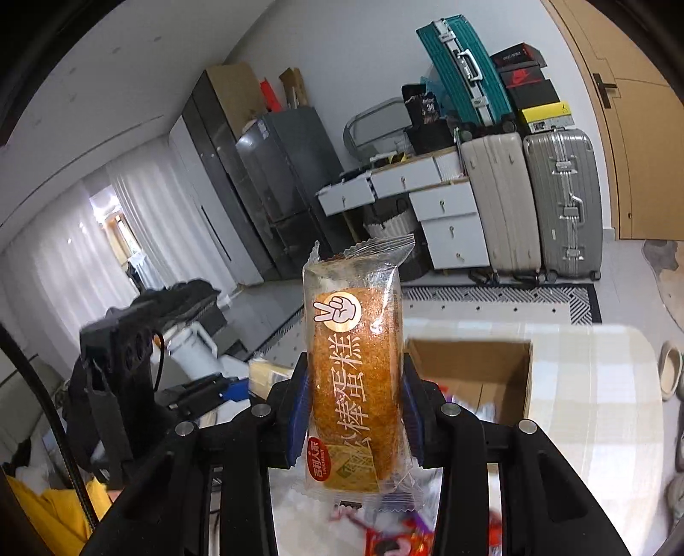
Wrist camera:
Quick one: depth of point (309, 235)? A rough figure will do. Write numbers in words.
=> Seven feet.
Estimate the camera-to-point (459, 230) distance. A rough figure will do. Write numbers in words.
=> Four feet.
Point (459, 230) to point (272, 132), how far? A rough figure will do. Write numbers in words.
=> Five feet.
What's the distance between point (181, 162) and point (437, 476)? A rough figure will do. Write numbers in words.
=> Thirteen feet.
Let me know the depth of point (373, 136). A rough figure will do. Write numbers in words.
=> Six feet.
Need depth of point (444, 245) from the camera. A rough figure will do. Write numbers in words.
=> Five feet.
